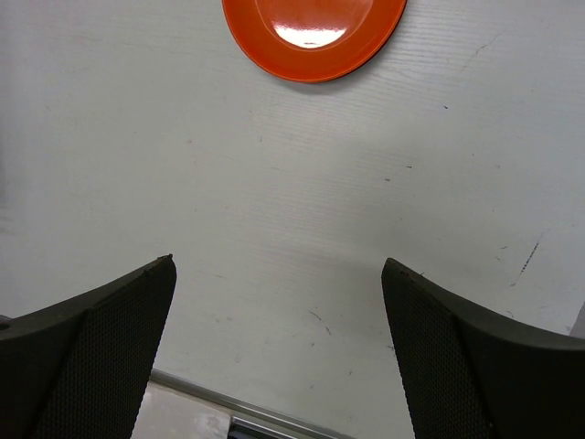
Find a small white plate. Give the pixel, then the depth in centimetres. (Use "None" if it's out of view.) None
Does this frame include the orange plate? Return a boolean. True
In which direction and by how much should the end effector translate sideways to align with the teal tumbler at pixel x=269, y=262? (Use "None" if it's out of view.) None
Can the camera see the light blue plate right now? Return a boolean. False
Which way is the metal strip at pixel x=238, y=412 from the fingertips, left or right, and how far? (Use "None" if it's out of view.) 6.3 cm left
